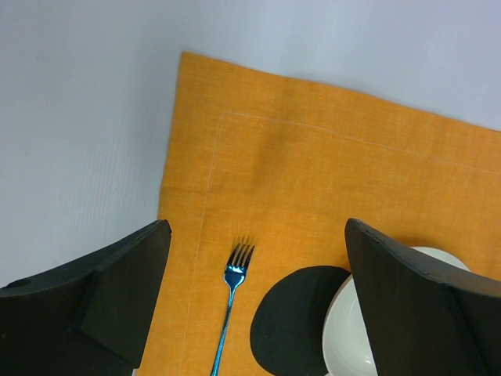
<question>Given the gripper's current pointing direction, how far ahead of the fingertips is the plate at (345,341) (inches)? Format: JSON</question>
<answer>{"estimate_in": 0.5}</answer>
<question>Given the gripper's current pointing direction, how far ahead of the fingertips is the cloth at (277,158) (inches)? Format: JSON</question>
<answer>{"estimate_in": 5.6}</answer>
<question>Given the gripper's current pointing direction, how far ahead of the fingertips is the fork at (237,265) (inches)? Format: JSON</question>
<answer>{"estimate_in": 2.5}</answer>
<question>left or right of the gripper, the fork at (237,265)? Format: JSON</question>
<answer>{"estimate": "left"}</answer>
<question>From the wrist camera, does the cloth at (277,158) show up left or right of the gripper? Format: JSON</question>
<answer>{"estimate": "right"}</answer>
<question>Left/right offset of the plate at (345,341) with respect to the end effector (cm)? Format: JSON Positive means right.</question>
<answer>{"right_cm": 10.6}</answer>
